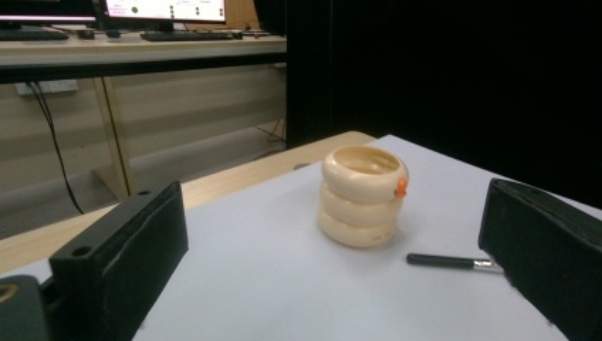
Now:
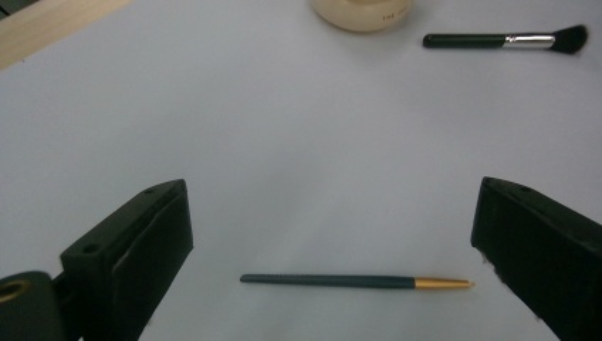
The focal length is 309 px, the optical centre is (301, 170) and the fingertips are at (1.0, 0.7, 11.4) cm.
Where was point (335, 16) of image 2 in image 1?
[336, 234]
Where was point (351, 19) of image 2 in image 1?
[348, 237]
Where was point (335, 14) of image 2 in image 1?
[336, 233]
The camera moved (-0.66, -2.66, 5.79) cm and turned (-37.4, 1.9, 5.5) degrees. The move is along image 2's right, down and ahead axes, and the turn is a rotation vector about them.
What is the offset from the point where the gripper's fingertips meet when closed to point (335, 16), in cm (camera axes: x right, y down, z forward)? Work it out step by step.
Same point in image 1: (336, 234)
Lens distortion: small, but the parallax is too slight for a reliable depth
Estimated depth ≈ 28.3 cm
Right of the camera = (x - centre x) × depth / focal length = (335 - 301) × 28.3 / 309 = 3.1 cm
Down from the camera = (y - centre y) × depth / focal length = (16 - 170) × 28.3 / 309 = -14.1 cm
Offset = (right, down, depth) - fingertips = (3.1, -14.1, 28.3) - (1.0, 0.7, 11.4) = (2.1, -14.8, 16.9) cm
Between the fingers? no
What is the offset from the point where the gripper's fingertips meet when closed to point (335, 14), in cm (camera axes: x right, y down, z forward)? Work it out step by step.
Same point in image 1: (336, 233)
Lens distortion: small, but the parallax is too slight for a reliable depth
Estimated depth ≈ 28.2 cm
Right of the camera = (x - centre x) × depth / focal length = (335 - 301) × 28.2 / 309 = 3.1 cm
Down from the camera = (y - centre y) × depth / focal length = (14 - 170) × 28.2 / 309 = -14.2 cm
Offset = (right, down, depth) - fingertips = (3.1, -14.2, 28.2) - (1.0, 0.7, 11.4) = (2.1, -14.9, 16.8) cm
Between the fingers? no
